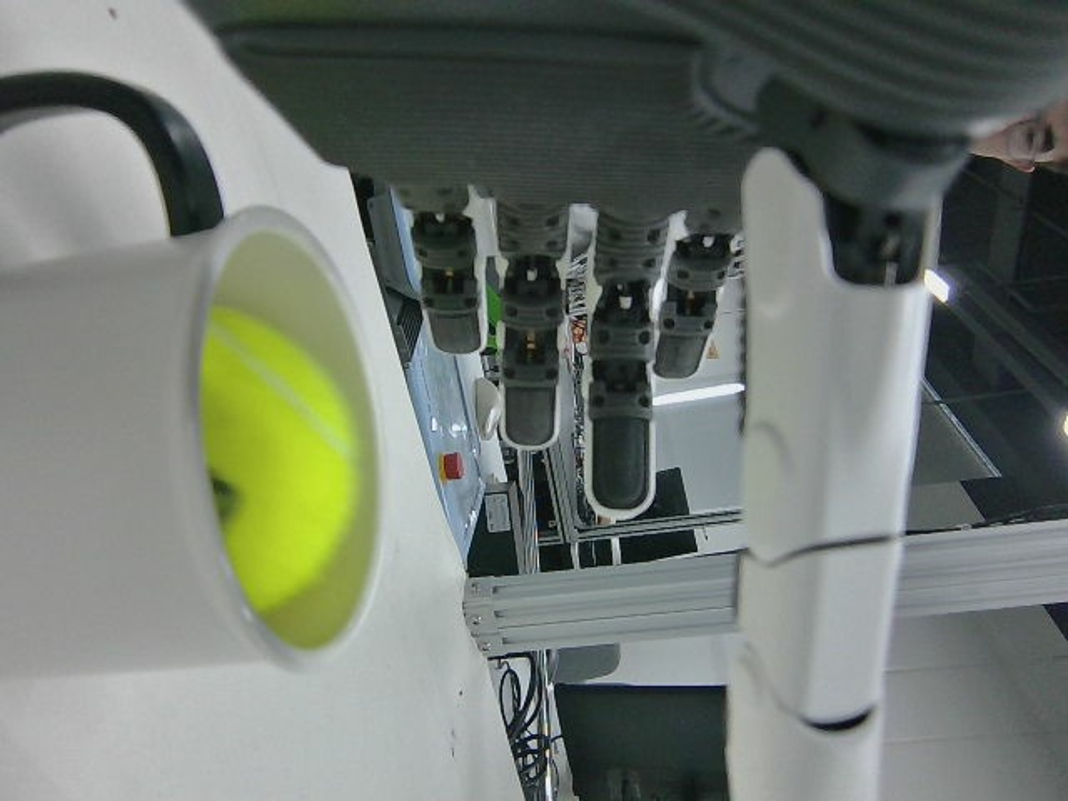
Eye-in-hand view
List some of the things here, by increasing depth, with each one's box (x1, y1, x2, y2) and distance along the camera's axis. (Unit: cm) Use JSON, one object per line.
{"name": "white mug", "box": [0, 73, 380, 676], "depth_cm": 13.2}
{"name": "yellow tennis ball", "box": [200, 305, 357, 614], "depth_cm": 19.8}
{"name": "red emergency stop button", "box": [439, 452, 464, 482], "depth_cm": 79.7}

